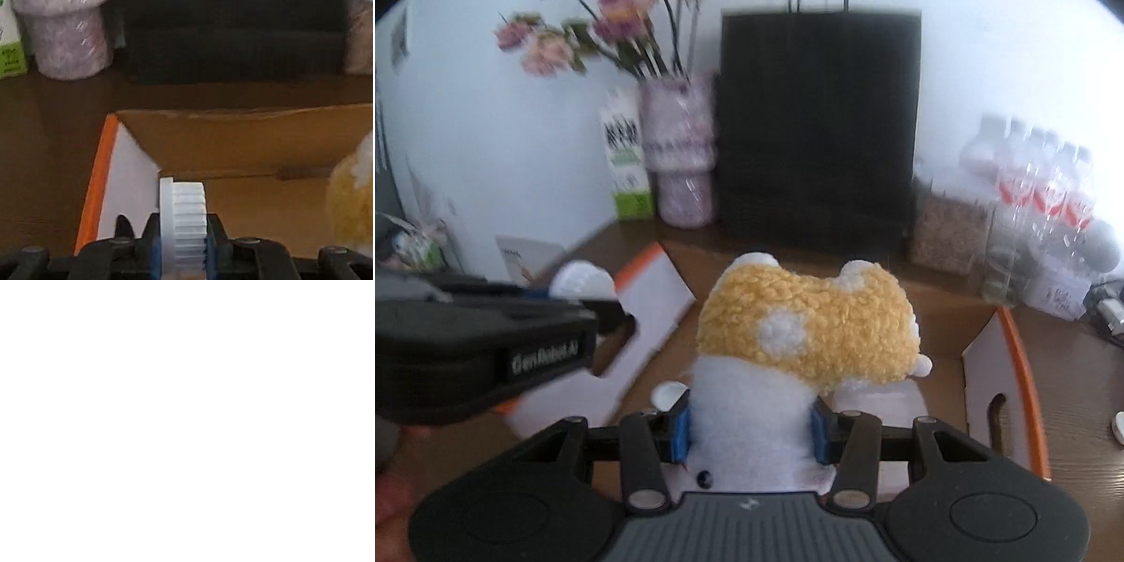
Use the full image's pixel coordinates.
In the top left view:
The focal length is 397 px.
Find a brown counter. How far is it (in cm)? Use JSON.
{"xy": [4, 141], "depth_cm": 39.5}
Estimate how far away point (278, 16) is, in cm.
42.9
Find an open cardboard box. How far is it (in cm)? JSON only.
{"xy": [242, 136], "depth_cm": 31.5}
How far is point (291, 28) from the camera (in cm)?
43.6
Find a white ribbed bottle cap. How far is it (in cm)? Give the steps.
Pixel: (182, 228)
Edge pixels: (160, 229), (206, 229)
Size in pixels = 206 − 160 = 46 px
Actual size ≈ 1.6 cm
Depth = focal length × actual size ÷ size in pixels = 397 × 1.6 ÷ 46 = 13.8 cm
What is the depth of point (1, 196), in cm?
33.2
